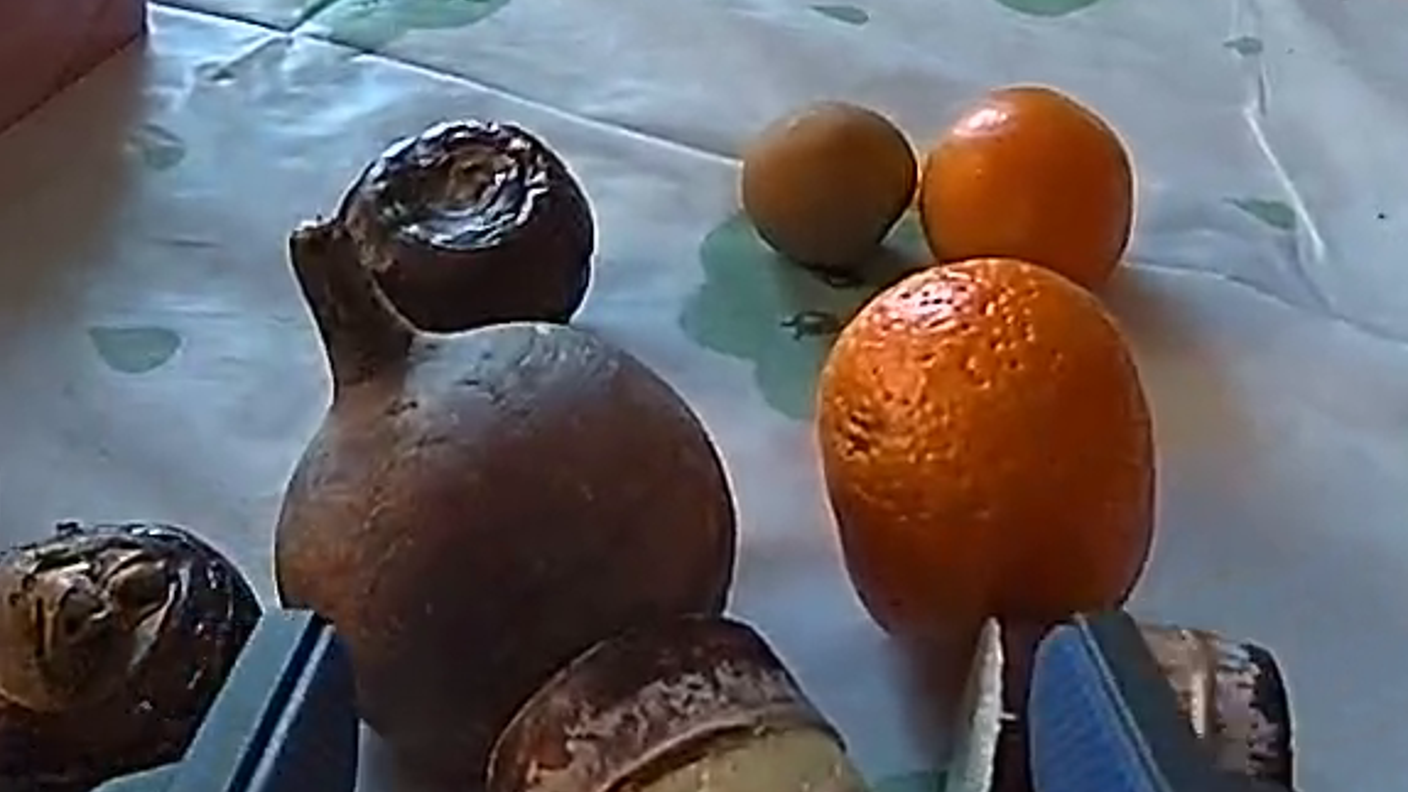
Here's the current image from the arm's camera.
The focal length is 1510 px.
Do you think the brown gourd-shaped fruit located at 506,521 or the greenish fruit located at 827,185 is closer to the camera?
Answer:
brown gourd-shaped fruit
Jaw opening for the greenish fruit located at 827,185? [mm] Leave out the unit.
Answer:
25
